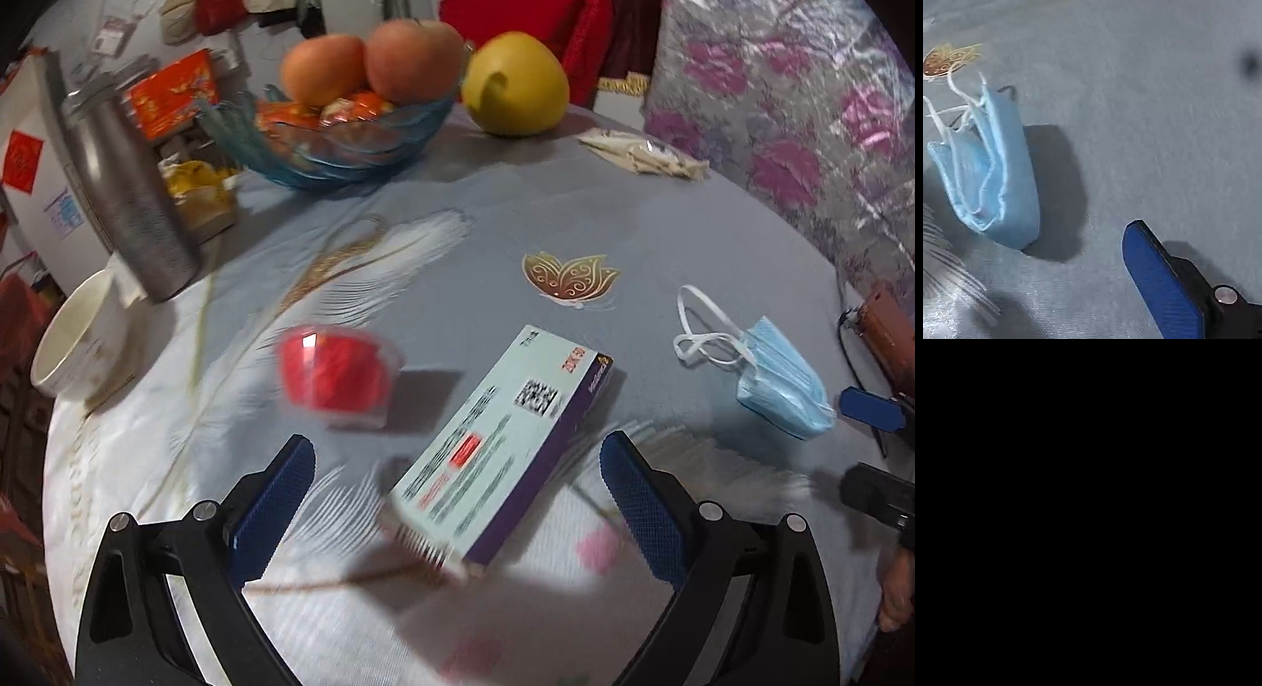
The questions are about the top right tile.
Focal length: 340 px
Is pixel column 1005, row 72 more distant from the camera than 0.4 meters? No
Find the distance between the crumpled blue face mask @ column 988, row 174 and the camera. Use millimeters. Approximately 130 millimeters.
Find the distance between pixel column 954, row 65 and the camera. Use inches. 8.7 inches.
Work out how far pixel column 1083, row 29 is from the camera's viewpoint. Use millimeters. About 227 millimeters from the camera.
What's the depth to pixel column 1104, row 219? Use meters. Its depth is about 0.144 meters.
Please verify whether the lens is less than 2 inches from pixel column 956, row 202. No
